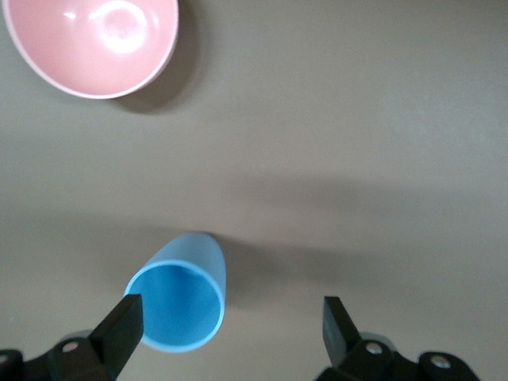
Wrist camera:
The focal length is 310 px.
Q1. What lateral and vertical jog brings the TCP onto the line toward the pink bowl near 98,49?
(A) 0.139m to the left; 0.179m up (B) 0.139m to the right; 0.179m down (C) 0.139m to the right; 0.179m up (D) 0.139m to the left; 0.179m down
A1. (A) 0.139m to the left; 0.179m up

Q2. Guess how far the pink bowl near 98,49 is from the lens.
(A) 0.467m (B) 0.290m
A2. (B) 0.290m

